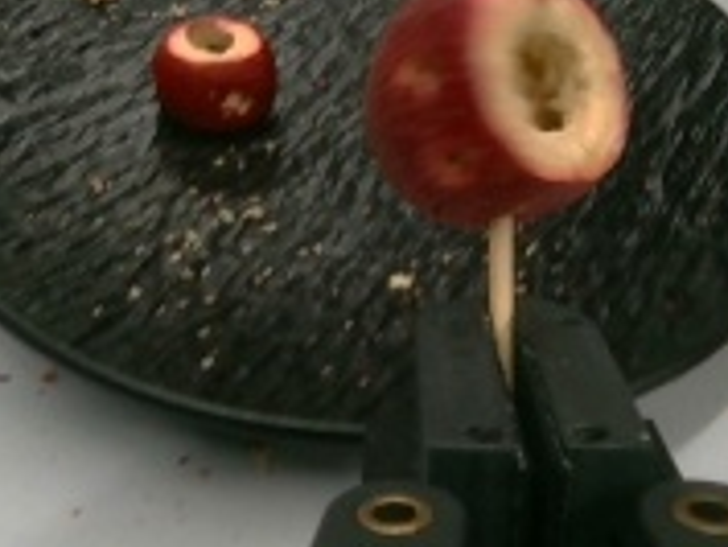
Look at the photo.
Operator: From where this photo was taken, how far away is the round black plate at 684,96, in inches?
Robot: 9.1 inches
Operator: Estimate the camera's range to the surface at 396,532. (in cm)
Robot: 6.8 centimeters
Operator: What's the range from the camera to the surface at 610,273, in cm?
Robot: 18.9 centimeters
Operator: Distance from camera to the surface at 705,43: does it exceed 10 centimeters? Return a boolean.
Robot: true
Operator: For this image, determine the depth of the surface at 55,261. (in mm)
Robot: 176 millimeters
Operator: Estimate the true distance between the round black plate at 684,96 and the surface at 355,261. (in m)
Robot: 0.104 meters
